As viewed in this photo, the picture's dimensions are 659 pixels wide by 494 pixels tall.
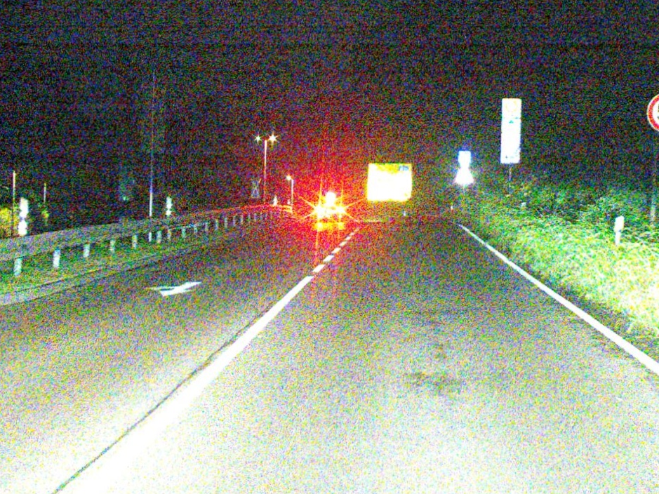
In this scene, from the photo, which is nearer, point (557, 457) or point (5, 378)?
point (557, 457)

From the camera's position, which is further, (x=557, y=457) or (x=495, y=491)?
(x=557, y=457)

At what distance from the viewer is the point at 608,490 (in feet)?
39.2

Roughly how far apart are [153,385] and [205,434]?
3651 millimetres

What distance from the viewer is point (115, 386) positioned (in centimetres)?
1832

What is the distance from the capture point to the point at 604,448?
13.8 metres

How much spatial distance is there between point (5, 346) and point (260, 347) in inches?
99.9

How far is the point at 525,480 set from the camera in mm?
12490

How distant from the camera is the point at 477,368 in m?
19.8

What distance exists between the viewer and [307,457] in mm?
13329

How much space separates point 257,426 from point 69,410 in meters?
1.74

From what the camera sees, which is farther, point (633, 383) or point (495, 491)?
point (633, 383)

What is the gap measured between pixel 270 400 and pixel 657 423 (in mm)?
2975

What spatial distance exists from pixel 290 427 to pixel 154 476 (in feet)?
9.15

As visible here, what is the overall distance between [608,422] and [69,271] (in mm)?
23765

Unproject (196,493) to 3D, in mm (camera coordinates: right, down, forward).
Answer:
(-652, 1208, 11926)

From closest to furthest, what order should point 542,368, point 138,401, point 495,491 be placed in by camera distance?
point 495,491
point 138,401
point 542,368

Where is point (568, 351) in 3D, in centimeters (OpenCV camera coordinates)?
(215, 93, 2150)

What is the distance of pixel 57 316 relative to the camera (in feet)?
91.9

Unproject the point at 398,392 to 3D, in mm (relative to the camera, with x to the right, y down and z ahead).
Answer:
(508, 1052, 17507)

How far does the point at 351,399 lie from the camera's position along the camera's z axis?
1685 centimetres

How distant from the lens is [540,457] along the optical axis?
13.4m

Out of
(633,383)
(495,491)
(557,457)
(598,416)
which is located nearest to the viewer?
(495,491)
